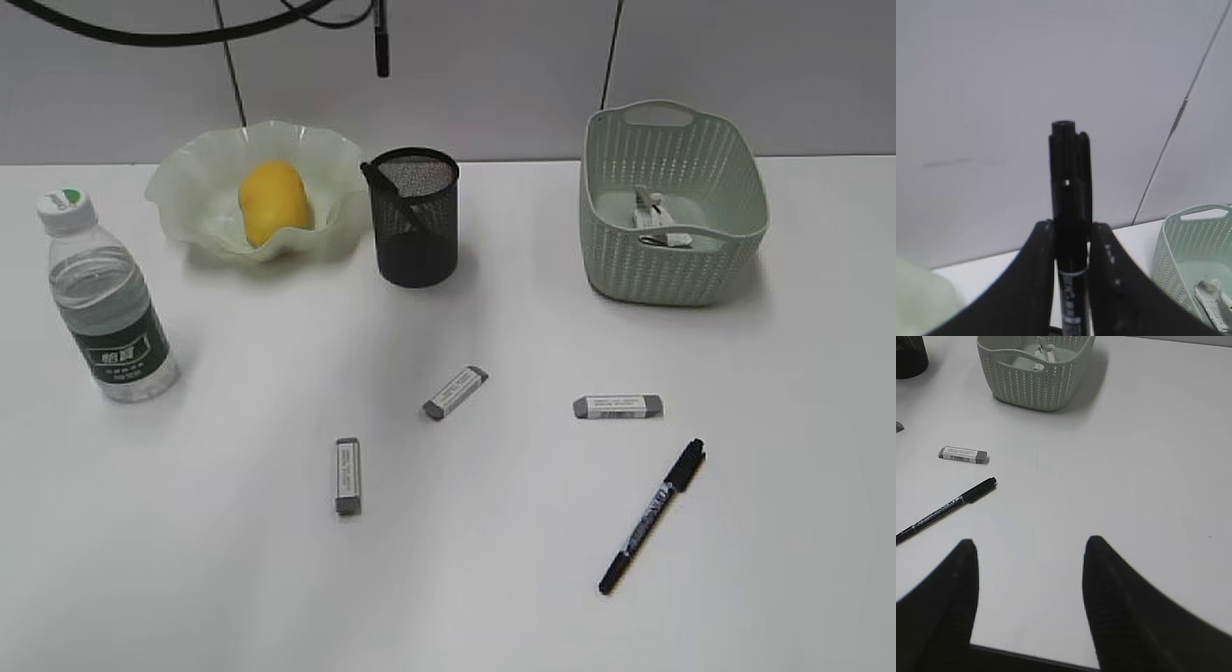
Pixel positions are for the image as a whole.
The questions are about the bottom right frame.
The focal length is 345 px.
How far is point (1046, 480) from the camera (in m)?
0.431
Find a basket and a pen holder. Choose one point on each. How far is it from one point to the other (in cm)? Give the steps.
Basket: pixel (1035, 378), depth ~ 45.9 cm
Pen holder: pixel (898, 354), depth ~ 53.2 cm
Offset in the image plane ~ 21.7 cm
Depth offset = 53.2 - 45.9 = 7.3 cm
Total distance = sqrt(offset in the image plane**2 + depth offset**2) = sqrt(21.7**2 + 7.3**2) = 22.9 cm
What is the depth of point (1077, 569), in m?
0.359
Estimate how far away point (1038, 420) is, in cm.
50.2
